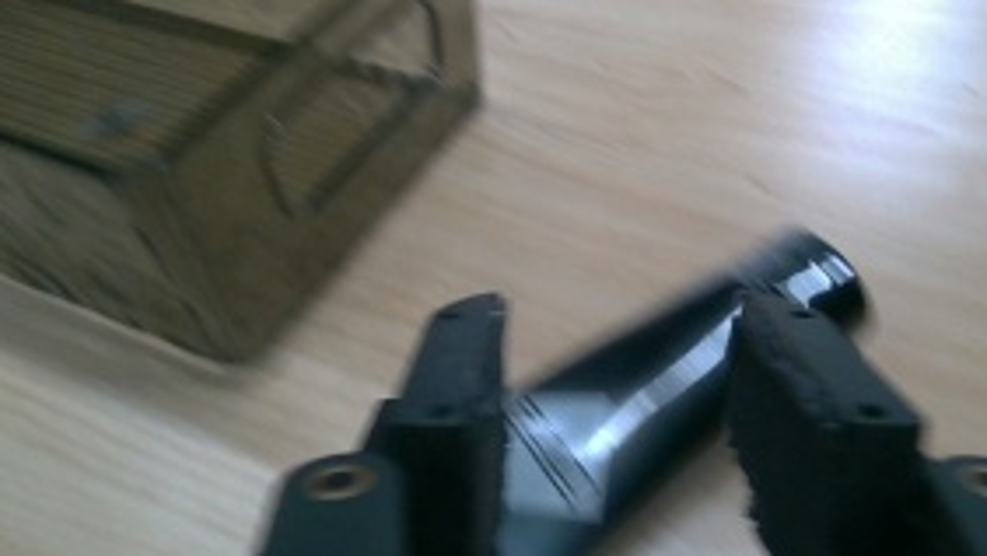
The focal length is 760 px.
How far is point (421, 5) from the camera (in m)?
0.238
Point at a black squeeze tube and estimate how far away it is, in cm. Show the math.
Location: (614, 421)
Edge pixels: (536, 385), (642, 497)
Apparent size = √((642 - 536)² + (497 - 385)²) = 154 px
Actual size ≈ 3.8 cm
Depth = focal length · actual size / apparent size = 760 · 3.8 / 154 = 18.8 cm
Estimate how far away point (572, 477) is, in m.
0.180
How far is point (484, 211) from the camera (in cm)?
26.4
